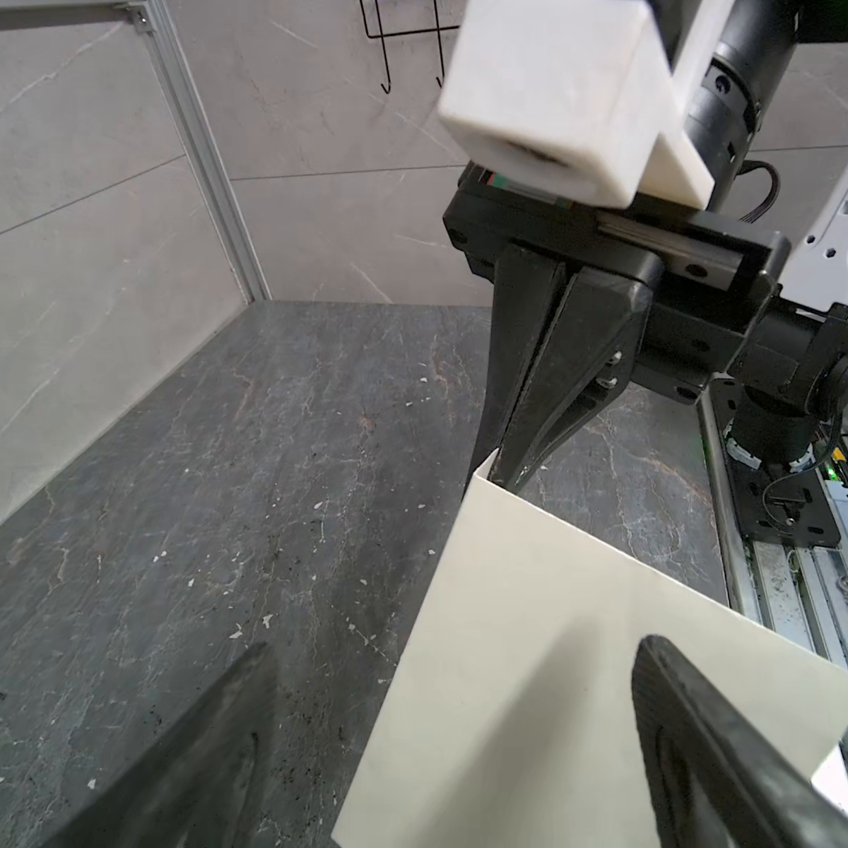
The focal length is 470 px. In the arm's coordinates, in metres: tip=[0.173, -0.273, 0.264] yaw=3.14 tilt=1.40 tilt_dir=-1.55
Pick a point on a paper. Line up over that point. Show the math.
Paper: at (502, 757)
Going straight down, the gripper lands at: (486, 785)
Offset right in the picture ≈ 0.005 m
Offset up in the picture ≈ 0.004 m
Picture right, in the arm's axes = (cos(yaw), sin(yaw)) = (cos(3.14), sin(3.14)) = (-1.000, 0.002)
Picture up, in the arm's axes = (-sin(yaw), cos(yaw)) = (-0.002, -1.000)
Move = offset right · picture right + offset up · picture up = 0.005 · (-1.000, 0.002) + 0.004 · (-0.002, -1.000) = (-0.005, -0.004) m
Goal = tip + move = (0.173, -0.273) + (-0.005, -0.004) = (0.168, -0.277) m
Length of the move = √((-0.005)² + (-0.004)²) = 0.006 m
Lined up to begin with (within 0.02 m)? 0.006 < 0.02, so yes
